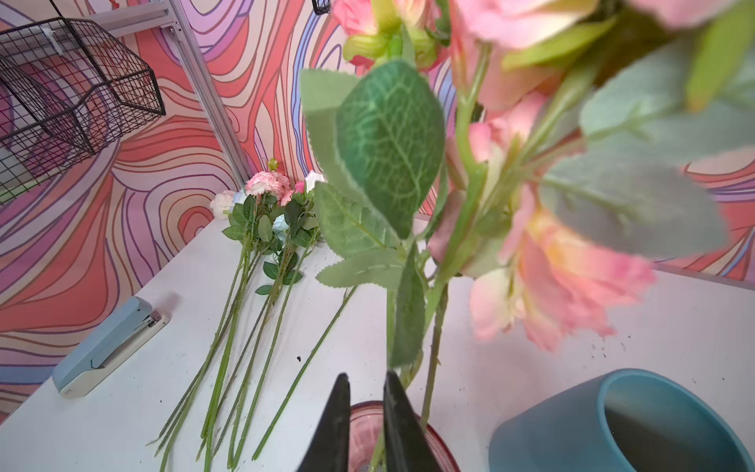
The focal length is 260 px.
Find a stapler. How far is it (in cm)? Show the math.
Pixel: (111, 347)
Edges: (93, 331), (120, 363)
Size in pixels = √((120 − 93)² + (363 − 331)²) = 42 px
True size ≈ 6.4 cm
Depth = focal length × true size ÷ size in pixels = 260 × 6.4 ÷ 42 = 39.6 cm
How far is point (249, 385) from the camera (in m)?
0.398
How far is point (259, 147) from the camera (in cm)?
71.5
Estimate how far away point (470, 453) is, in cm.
32.4
